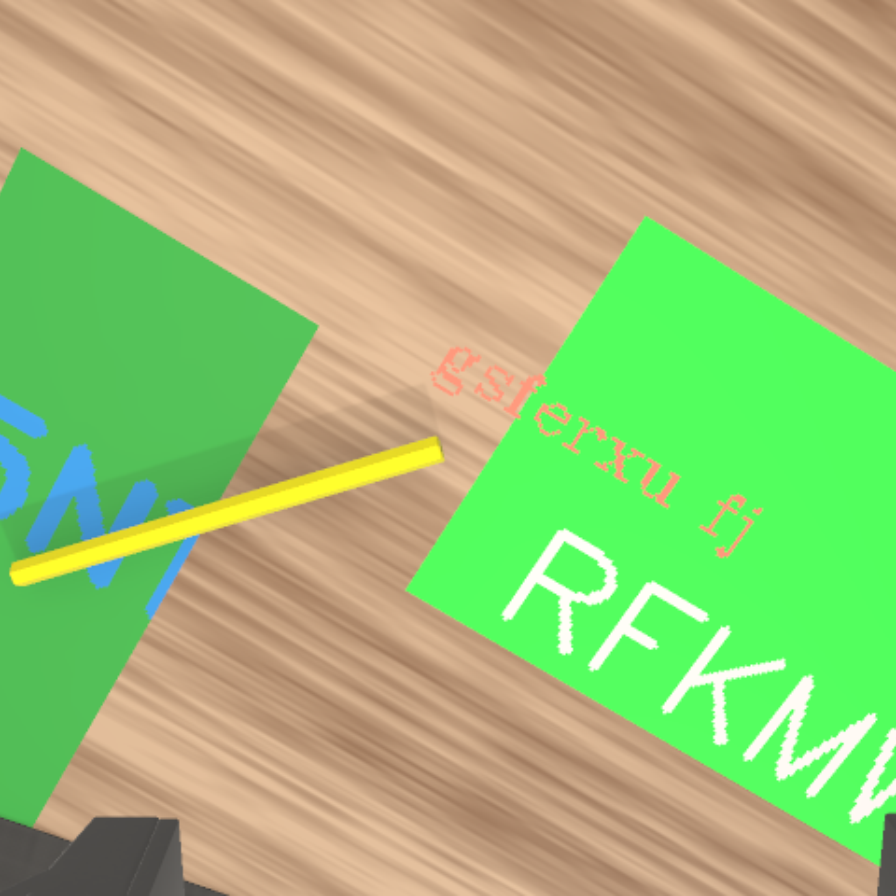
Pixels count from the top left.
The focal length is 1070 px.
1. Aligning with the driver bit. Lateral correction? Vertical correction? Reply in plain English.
Shift it 4.5 centimeters left and 2.4 centimeters up.
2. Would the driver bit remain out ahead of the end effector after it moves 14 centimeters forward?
No.
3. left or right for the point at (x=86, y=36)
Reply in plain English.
Looks like left.
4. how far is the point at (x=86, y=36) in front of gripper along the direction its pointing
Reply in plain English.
Approx. 6.3 centimeters.
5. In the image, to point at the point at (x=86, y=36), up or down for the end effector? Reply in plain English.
Up, in its own frame.
